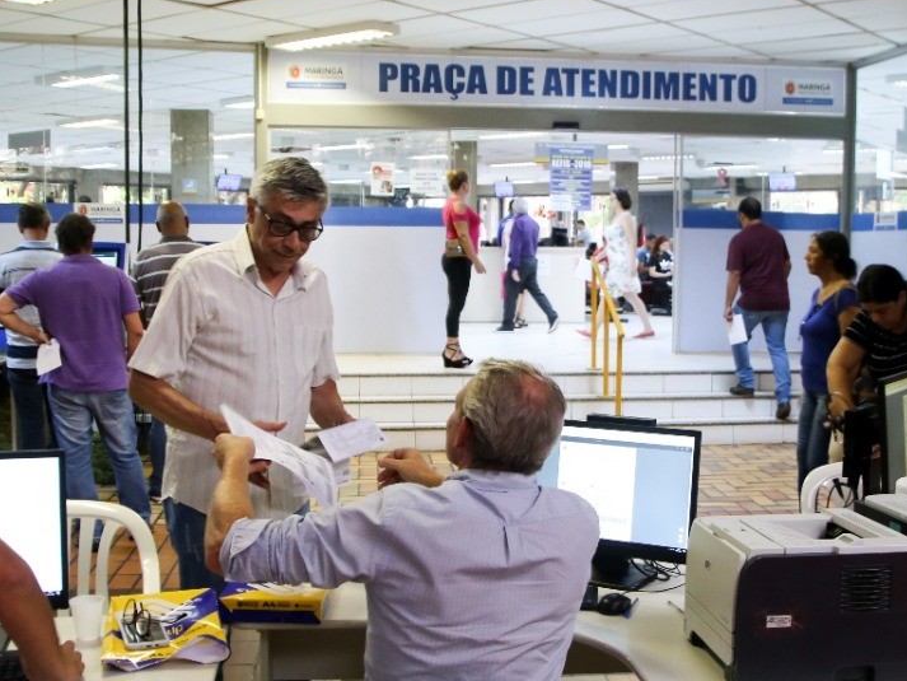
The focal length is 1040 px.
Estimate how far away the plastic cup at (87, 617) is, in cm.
210.2
